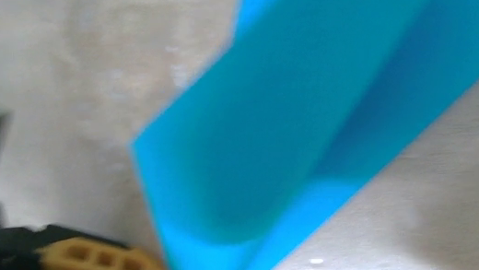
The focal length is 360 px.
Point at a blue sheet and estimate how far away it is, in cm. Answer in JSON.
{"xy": [434, 20], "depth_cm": 8.9}
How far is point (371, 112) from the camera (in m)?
0.101
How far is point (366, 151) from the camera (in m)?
0.105
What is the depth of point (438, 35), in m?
0.090
